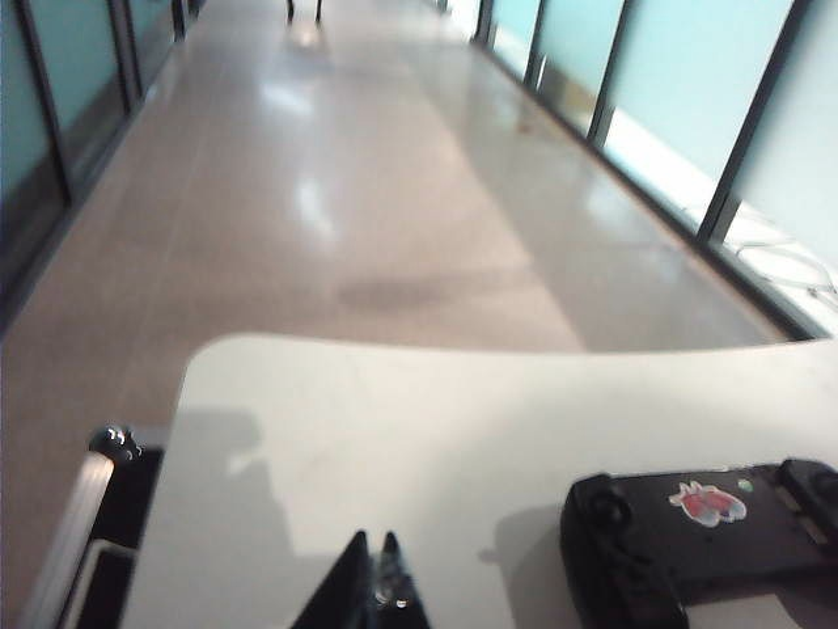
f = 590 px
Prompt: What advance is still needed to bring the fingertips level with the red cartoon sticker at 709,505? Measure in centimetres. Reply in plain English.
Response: The axial distance from the jaws to the red cartoon sticker at 709,505 is 22.1 centimetres.

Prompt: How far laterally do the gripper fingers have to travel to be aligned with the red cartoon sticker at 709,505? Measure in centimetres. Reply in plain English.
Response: The lateral shift required before the jaws line up with the red cartoon sticker at 709,505 is 19.1 centimetres to the right.

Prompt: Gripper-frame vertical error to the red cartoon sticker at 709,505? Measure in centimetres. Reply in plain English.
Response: The TCP, moving up or down in the gripper frame to center on the red cartoon sticker at 709,505, needs to go 22.1 centimetres down.

